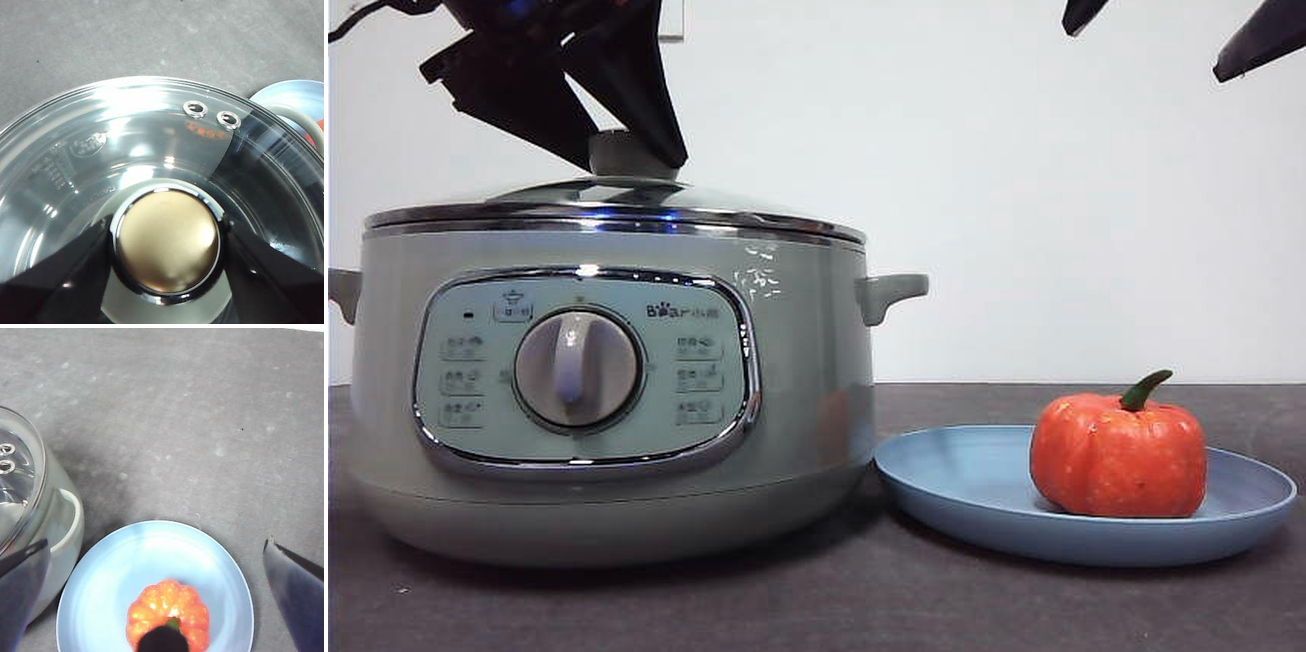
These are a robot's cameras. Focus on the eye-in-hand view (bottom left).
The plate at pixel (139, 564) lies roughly twenty-four centimetres from the fingertips.
